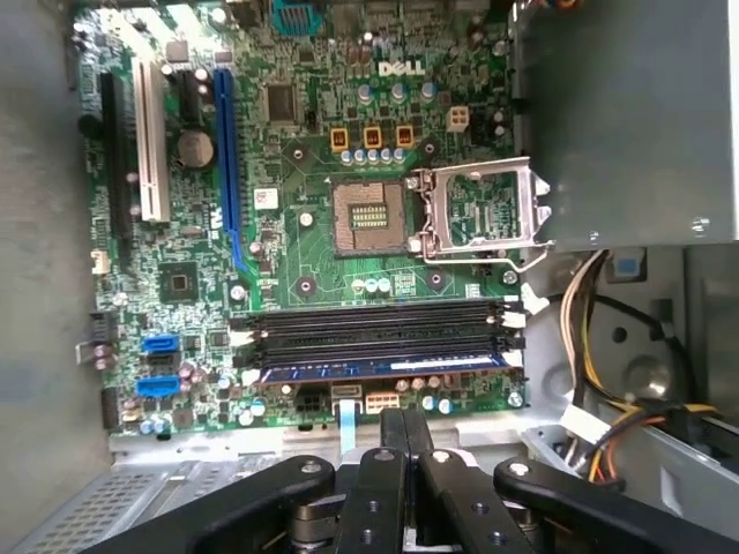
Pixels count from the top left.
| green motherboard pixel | <299, 161> |
